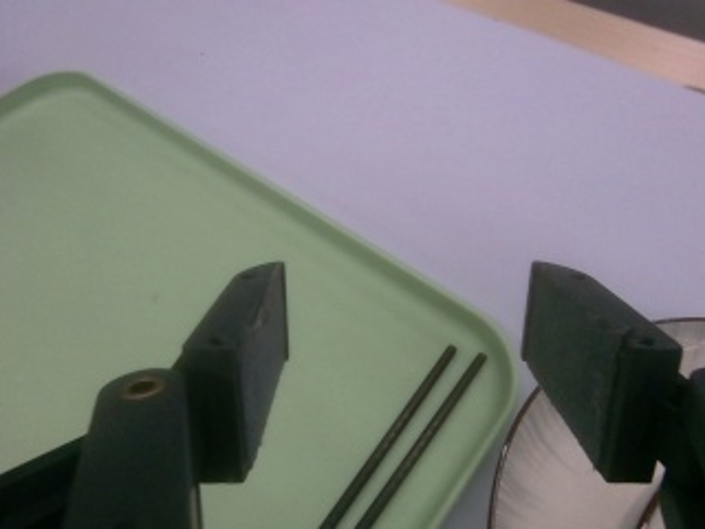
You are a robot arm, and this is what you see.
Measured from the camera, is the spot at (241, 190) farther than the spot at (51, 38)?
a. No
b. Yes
a. No
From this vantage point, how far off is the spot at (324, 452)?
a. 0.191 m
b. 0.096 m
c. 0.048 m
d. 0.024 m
a. 0.191 m
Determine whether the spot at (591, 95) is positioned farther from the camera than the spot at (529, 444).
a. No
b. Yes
b. Yes
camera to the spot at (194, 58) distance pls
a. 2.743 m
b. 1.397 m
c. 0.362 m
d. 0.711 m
c. 0.362 m
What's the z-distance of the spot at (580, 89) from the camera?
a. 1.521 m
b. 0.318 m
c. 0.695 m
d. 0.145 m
b. 0.318 m
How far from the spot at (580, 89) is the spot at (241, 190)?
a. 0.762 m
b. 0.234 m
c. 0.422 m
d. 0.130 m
b. 0.234 m
